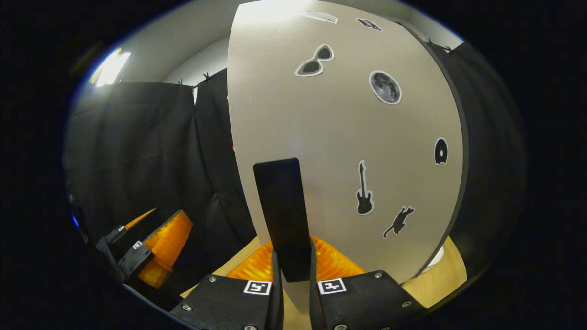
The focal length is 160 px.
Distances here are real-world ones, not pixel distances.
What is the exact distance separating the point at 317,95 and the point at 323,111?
0.062 ft

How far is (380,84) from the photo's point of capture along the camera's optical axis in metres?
0.130

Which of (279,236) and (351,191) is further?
(351,191)

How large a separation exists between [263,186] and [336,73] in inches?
5.53

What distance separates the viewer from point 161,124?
662 mm

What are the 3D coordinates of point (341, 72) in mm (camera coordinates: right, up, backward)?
(49, 109, -130)

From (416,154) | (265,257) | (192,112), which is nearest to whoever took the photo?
(265,257)

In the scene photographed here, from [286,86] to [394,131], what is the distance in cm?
12.3

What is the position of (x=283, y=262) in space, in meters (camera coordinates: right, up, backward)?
(-0.008, -0.094, -0.110)

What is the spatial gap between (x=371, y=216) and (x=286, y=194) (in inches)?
4.69

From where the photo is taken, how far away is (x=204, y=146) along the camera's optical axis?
0.781 m

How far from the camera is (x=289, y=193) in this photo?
104 millimetres

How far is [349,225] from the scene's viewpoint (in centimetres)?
16.0

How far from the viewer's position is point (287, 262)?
11.0 cm

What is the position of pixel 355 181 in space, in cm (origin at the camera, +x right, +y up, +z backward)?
(6.4, -1.9, -15.0)

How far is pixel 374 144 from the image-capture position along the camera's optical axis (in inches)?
5.61

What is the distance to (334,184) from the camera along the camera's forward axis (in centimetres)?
15.1

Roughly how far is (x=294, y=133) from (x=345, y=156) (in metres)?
0.056

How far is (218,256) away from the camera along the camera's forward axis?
0.927 metres

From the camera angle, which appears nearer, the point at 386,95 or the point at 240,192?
the point at 386,95

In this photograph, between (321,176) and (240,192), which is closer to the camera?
(321,176)

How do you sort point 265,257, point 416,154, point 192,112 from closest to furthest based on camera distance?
point 265,257 < point 416,154 < point 192,112

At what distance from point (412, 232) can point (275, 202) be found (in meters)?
0.216
